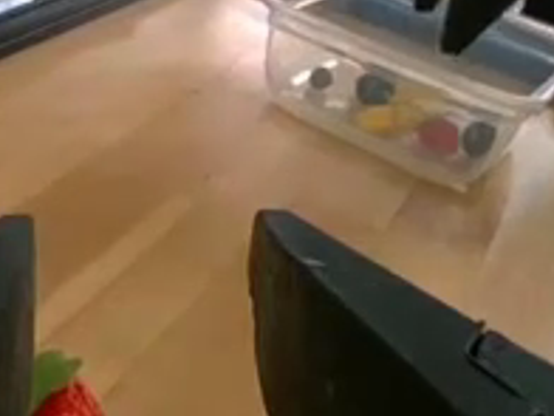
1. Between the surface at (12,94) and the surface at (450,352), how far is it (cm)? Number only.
46.7
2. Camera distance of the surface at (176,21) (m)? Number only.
0.678
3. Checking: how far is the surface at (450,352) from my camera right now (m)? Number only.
0.078
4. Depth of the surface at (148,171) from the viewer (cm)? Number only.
48.1
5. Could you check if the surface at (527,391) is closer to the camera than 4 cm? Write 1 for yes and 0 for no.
0
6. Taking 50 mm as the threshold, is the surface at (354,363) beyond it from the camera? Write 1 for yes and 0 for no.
1
